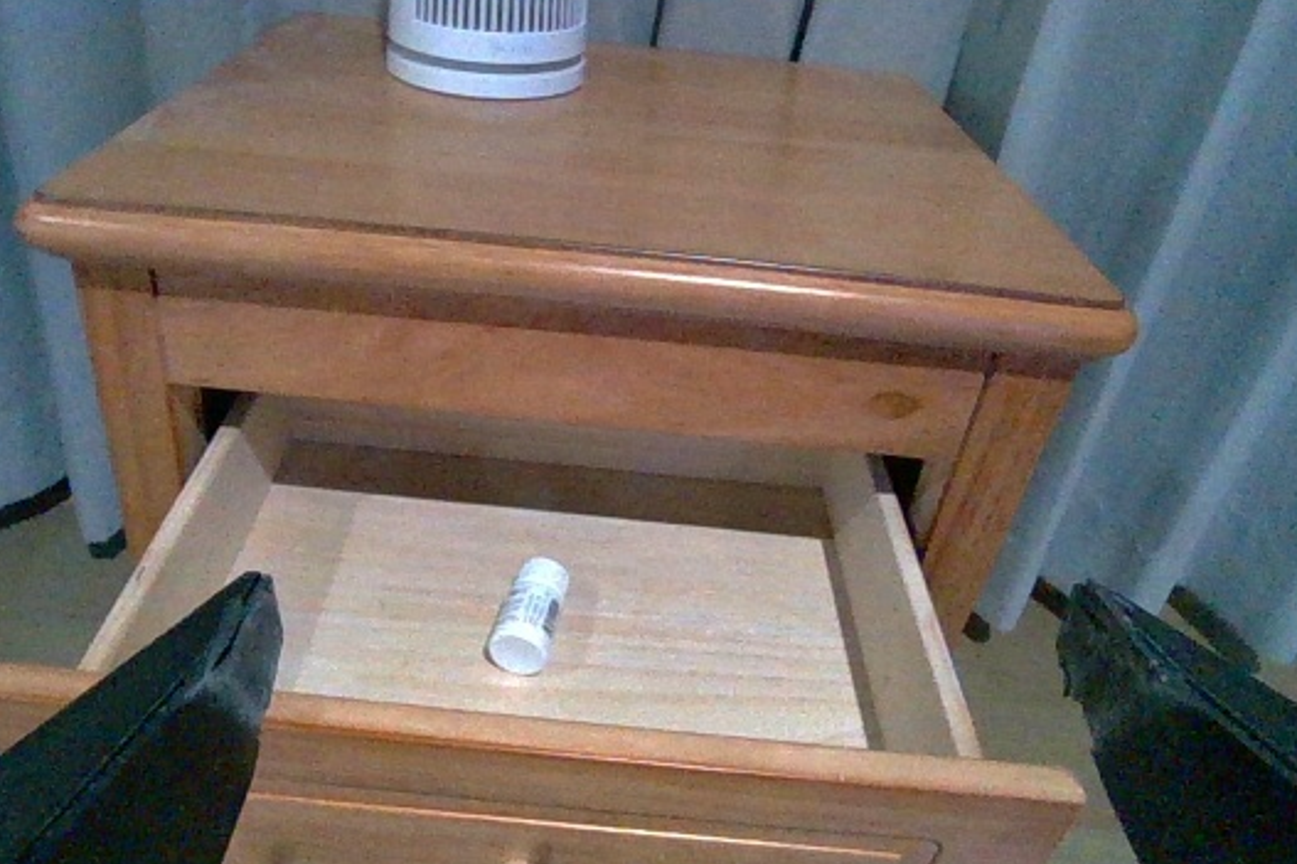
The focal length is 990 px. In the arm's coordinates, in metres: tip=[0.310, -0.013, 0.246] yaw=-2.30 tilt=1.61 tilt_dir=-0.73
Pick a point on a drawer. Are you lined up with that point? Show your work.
Drawer: at (739, 784)
Going straight down, the gripper lands: below the image
Offset right in the image ≈ 0.064 m
Offset up in the image ≈ 0.150 m
Image right, in the arm's axes = (cos(yaw), sin(yaw)) = (cos(-2.30), sin(-2.30)) = (-0.666, -0.746)
Image up, in the arm's axes = (-sin(yaw), cos(yaw)) = (0.746, -0.666)
Move = offset right · image right + offset up · image up = 0.064 · (-0.666, -0.746) + 0.150 · (0.746, -0.666) = (0.069, -0.148) m
New position = tip + move = (0.310, -0.013) + (0.069, -0.148) = (0.379, -0.161) m
Length of the move = √(0.069² + (-0.148)²) = 0.163 m
Lined up (within 0.02 m)? 0.163 ≥ 0.02, so no
